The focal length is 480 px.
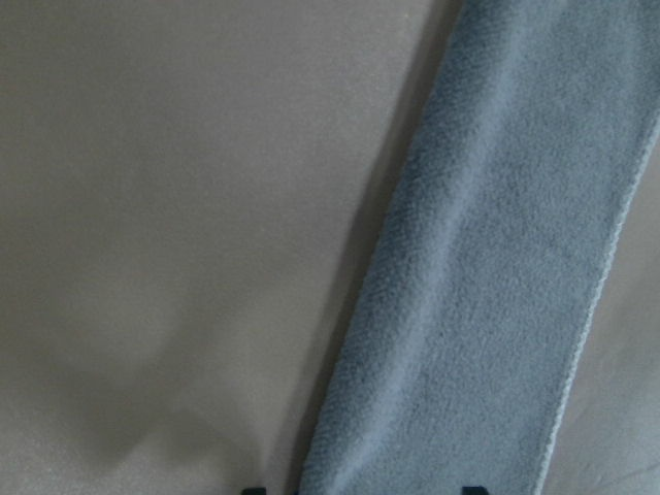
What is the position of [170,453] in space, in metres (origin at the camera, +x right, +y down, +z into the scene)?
(-0.045, 0.058, 0.136)

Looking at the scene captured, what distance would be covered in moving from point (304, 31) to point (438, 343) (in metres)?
0.112

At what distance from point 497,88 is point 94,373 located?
0.506 feet

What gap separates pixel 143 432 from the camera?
0.432 ft

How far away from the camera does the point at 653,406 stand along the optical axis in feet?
0.858

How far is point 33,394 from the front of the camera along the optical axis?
0.118 m

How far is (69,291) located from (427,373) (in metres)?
0.117

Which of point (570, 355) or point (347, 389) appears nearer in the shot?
point (347, 389)

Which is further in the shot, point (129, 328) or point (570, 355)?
point (570, 355)

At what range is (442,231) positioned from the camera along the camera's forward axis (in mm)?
163

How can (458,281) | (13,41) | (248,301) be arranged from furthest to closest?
(458,281), (248,301), (13,41)

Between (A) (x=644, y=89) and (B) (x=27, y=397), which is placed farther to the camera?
(A) (x=644, y=89)

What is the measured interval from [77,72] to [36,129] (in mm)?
16

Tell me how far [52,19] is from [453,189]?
0.403 feet

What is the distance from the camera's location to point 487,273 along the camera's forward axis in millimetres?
177

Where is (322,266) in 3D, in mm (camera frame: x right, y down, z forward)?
(-2, 5, 150)

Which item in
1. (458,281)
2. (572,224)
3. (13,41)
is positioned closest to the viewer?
(13,41)

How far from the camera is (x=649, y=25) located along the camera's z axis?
202mm

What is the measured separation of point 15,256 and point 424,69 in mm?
130

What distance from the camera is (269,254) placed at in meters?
0.142

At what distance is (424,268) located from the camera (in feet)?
0.524

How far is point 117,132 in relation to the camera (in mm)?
118

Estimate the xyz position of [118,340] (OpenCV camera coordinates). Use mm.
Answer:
(-55, 24, 125)
